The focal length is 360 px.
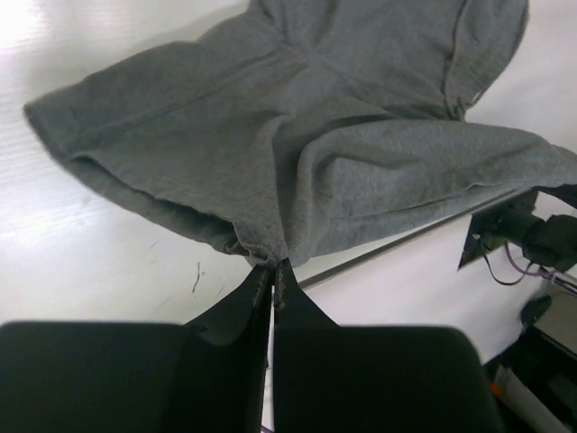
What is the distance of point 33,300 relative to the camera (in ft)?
1.057

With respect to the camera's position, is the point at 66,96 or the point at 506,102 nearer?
the point at 66,96

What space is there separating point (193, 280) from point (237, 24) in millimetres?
263

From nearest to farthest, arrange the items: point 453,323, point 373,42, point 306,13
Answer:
point 306,13 < point 373,42 < point 453,323

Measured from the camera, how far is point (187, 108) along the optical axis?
0.290 m

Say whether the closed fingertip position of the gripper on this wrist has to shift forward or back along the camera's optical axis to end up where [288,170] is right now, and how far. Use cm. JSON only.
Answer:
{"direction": "forward", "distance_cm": 17.5}

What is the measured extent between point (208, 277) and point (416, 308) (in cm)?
43.6

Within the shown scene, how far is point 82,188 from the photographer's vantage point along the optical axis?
0.301m

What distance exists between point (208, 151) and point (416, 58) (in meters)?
0.264

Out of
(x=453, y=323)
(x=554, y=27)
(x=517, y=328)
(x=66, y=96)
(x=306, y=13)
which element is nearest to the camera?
(x=66, y=96)

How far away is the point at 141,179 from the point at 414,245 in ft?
1.447

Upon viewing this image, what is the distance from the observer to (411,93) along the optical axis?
15.84 inches

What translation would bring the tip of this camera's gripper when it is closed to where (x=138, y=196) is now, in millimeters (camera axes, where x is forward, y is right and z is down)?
(118, -108, -35)

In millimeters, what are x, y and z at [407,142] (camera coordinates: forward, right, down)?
(368, 124, -81)

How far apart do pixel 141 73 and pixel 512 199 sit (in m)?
0.659

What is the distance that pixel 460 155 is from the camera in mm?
373

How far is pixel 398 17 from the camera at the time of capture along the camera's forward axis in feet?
1.189

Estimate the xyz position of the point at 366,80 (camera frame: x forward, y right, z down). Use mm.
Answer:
(374, 83, -147)

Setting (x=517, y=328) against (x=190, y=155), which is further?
(x=517, y=328)

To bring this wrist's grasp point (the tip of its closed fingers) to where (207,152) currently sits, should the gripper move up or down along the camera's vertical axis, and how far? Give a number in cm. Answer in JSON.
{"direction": "up", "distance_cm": 7.1}

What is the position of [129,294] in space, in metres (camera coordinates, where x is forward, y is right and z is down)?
(0.368, -0.166, 0.078)

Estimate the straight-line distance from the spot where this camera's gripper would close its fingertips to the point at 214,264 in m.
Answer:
0.268

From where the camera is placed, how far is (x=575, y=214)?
2.633ft

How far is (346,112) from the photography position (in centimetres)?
36.3

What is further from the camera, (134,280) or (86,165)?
(134,280)

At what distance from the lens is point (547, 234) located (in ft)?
1.875

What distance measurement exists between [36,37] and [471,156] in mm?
395
